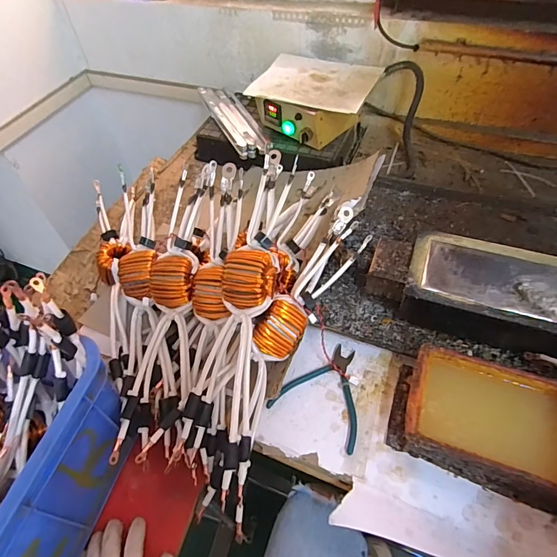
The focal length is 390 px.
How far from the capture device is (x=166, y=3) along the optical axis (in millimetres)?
1027

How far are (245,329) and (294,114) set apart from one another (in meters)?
0.540

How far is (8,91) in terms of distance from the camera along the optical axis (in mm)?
1112

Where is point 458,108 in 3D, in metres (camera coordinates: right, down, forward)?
(0.427, -0.402, 0.928)

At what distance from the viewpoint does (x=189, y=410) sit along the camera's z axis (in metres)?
0.534

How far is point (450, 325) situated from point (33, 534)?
0.599 m

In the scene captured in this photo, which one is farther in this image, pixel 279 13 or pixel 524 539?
pixel 279 13

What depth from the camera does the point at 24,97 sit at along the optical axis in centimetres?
116.0

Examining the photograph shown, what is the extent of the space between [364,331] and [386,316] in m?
0.048

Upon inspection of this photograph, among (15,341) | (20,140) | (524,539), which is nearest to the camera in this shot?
(524,539)

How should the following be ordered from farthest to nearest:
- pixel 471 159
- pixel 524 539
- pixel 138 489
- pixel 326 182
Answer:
pixel 471 159 > pixel 326 182 > pixel 138 489 > pixel 524 539

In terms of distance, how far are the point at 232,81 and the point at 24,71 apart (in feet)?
1.994

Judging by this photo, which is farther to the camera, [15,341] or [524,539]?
[15,341]

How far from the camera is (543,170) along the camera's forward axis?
87.2cm

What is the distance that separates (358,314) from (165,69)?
1.018m

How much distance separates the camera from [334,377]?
1.918 feet

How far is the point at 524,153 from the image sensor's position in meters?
0.931

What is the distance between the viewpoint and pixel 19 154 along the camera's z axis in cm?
116.4

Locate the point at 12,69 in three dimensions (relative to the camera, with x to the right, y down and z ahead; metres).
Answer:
(-0.751, -0.590, 1.107)

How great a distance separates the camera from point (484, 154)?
0.918 metres

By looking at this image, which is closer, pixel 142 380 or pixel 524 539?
pixel 524 539

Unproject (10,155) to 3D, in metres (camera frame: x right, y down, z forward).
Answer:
(-0.781, -0.358, 1.144)

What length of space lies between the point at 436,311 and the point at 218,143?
63.7cm
